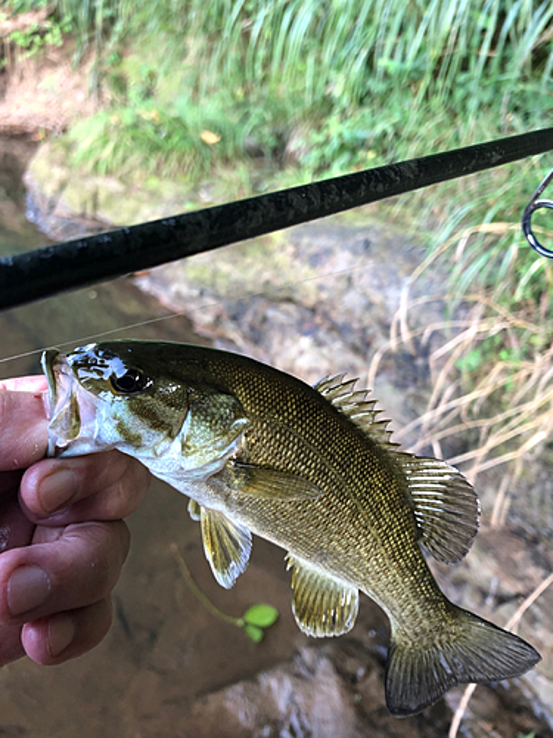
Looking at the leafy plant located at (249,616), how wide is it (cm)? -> 2.4
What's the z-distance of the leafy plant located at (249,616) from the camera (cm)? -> 42.0
